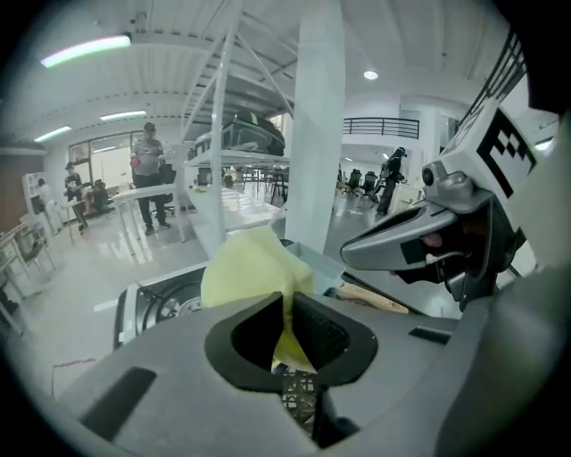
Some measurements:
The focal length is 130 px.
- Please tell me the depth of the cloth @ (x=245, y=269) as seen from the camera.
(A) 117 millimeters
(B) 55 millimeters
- A
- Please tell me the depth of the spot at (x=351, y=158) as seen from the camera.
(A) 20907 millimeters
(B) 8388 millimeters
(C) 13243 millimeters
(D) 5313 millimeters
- D
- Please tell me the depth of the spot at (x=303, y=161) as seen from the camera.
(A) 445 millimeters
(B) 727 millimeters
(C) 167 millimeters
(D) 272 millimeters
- B
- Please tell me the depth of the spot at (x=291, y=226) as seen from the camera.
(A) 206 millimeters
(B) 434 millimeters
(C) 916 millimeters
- C
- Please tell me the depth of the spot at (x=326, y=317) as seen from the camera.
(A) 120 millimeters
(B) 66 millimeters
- B
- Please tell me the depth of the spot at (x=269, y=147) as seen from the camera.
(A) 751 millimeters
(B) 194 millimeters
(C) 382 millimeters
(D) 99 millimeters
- A
